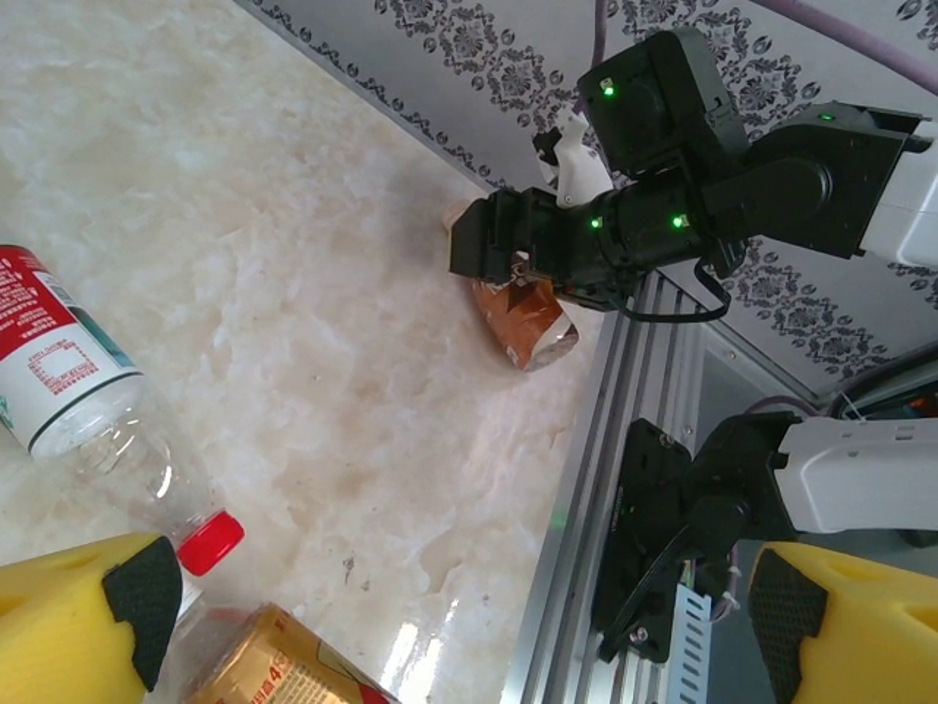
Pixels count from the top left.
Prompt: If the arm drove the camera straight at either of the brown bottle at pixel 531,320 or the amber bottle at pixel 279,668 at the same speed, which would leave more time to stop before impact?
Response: the brown bottle

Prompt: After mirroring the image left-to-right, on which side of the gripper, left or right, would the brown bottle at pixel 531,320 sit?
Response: left

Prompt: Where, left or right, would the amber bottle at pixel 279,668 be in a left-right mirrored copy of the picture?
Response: right

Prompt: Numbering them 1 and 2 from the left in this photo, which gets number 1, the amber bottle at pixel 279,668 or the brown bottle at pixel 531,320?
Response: the amber bottle

